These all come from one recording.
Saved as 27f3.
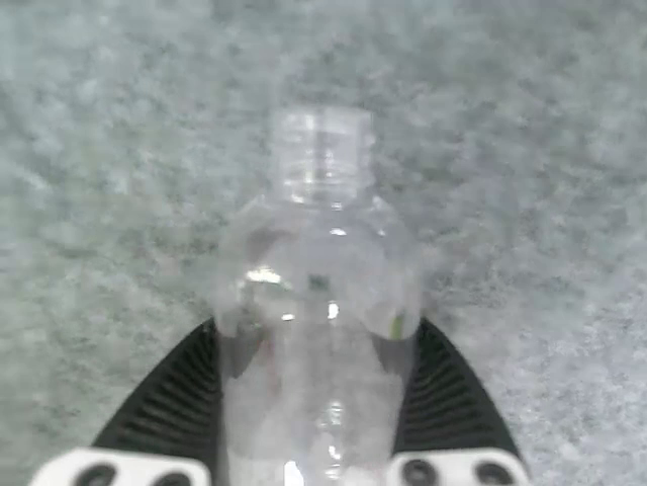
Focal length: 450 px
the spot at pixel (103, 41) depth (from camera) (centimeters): 9.4
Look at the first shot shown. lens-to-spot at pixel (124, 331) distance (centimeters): 12.0
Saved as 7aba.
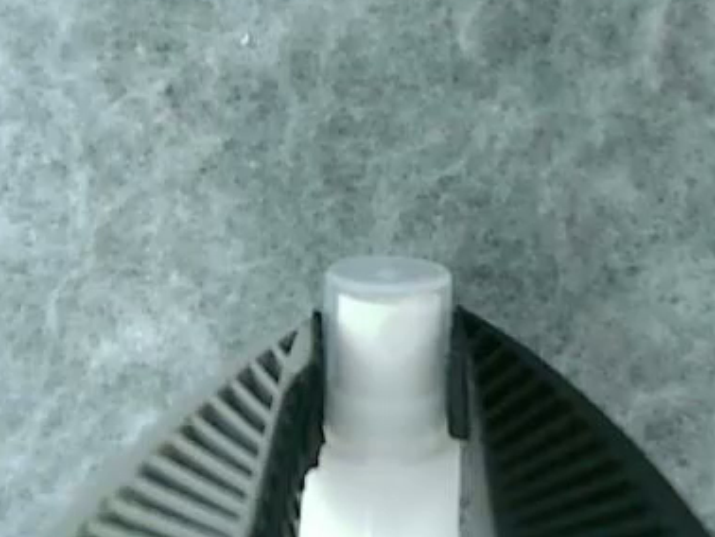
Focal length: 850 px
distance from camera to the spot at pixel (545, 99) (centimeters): 11.6
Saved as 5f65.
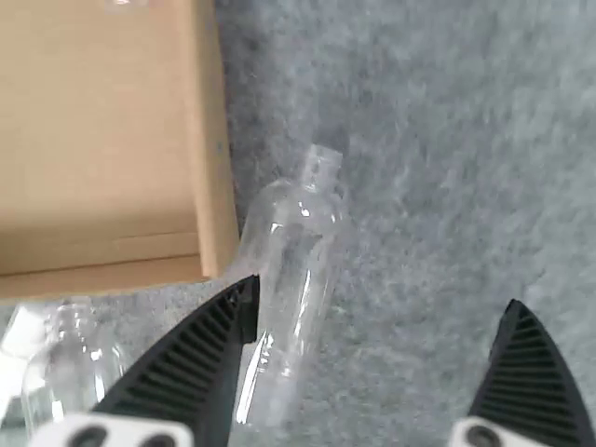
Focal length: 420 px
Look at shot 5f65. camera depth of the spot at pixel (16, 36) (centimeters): 19.8
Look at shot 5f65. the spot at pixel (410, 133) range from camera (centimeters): 19.7
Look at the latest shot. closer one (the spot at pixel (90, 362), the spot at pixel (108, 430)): spot at pixel (108, 430)
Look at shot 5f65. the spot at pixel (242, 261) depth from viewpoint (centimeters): 20.3
